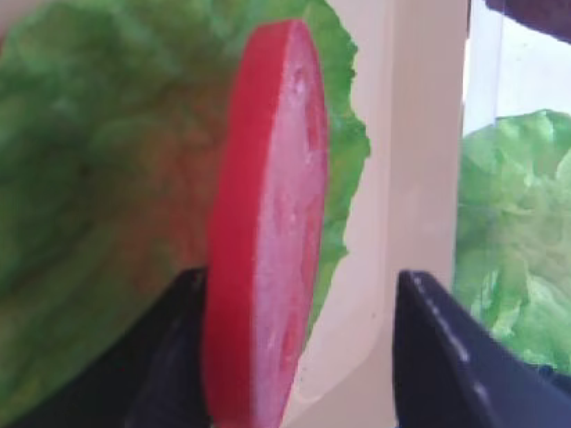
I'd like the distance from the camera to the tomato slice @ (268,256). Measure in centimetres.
10.4 cm
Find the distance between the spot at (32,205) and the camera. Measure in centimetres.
12.1 cm
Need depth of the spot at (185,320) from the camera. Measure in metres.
0.099 m
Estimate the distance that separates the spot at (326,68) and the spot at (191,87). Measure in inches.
1.8 in
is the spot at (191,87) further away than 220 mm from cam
no
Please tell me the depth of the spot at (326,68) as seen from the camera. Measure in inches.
6.9 in
